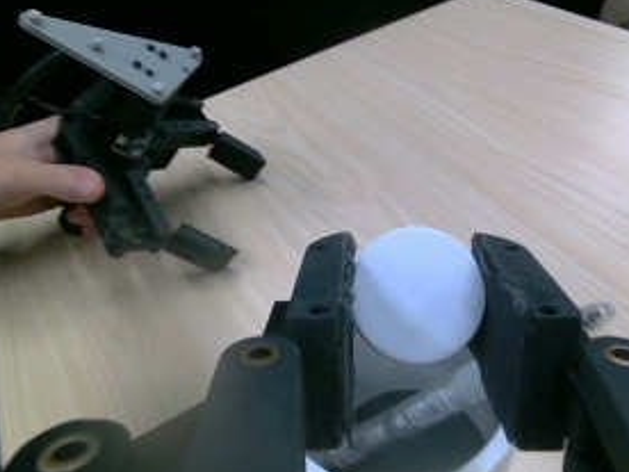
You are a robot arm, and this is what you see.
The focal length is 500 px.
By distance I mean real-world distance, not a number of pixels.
Distance between the point at (x=5, y=299) and the point at (x=495, y=174) please
Roughly is fine. Say it as you would aloud.
Answer:
thirty-five centimetres
From where this photo was taken, how far away is the point at (x=582, y=62)? Roughly is fine. Say it as you would aloud.
Answer:
forty-four centimetres
Looking at this photo, what's the depth of the point at (x=454, y=110)? Roughly is fine. Say it as you would aloud.
Answer:
forty-two centimetres
Next, the distance between the point at (x=582, y=62) and the point at (x=434, y=194). Roughly is fine. Say it as you would aloud.
Answer:
twenty-three centimetres
What's the depth of the point at (x=434, y=194) in this frame? Roughly is fine. Say it as you would aloud.
Answer:
thirty-five centimetres
Give me the depth of the point at (x=74, y=270). Roughly is fine. Say it as you would aloud.
Answer:
thirty-seven centimetres
The point at (x=208, y=126) — depth? Roughly is fine. Say it as you would aloud.
Answer:
thirty-eight centimetres
